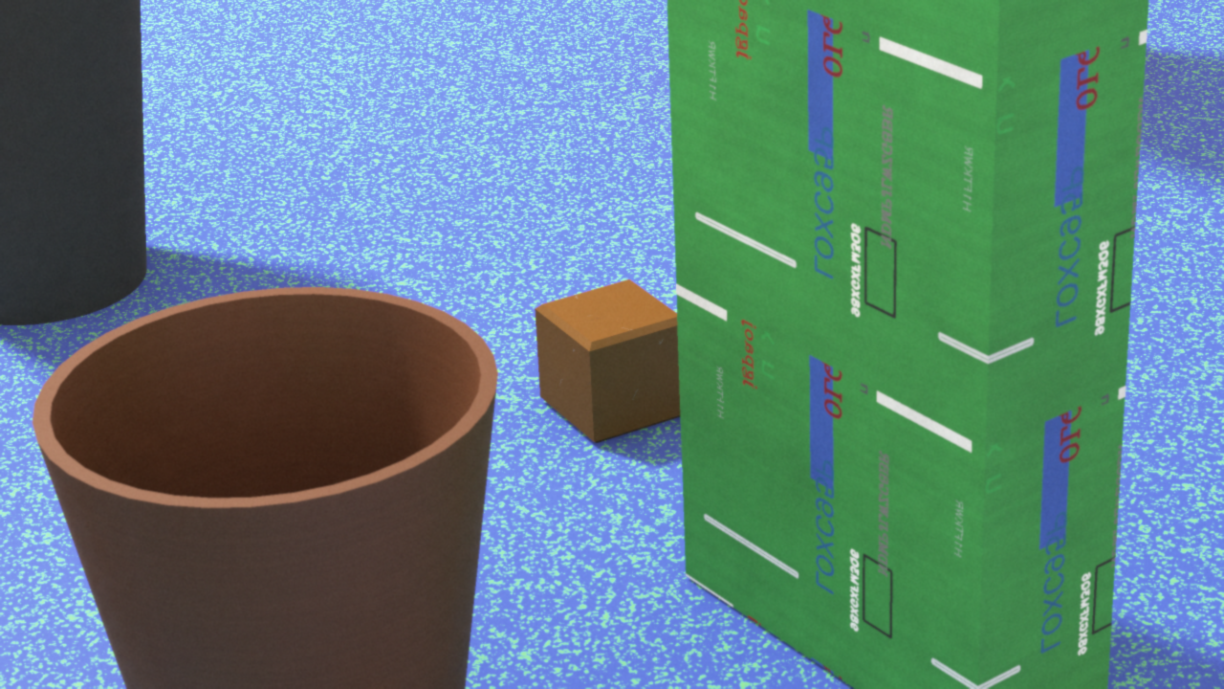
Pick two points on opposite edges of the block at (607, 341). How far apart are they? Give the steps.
Actual span ≈ 3.6 cm
Endpoints: (604, 287), (613, 437)
Apparent span = sqrt((613 - 604)^2 + (437 - 287)^2) = 150 px
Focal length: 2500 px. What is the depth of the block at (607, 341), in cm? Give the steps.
Distance = focal length * actual span / apparent span = 2500 * 3.6 / 150 = 60.0 cm
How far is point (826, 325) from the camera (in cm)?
44.9
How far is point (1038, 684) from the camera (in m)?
0.456
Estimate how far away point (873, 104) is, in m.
0.419
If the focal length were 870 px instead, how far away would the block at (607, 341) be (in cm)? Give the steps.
Distance = focal length * actual span / apparent span = 870 * 3.6 / 150 = 20.9 cm
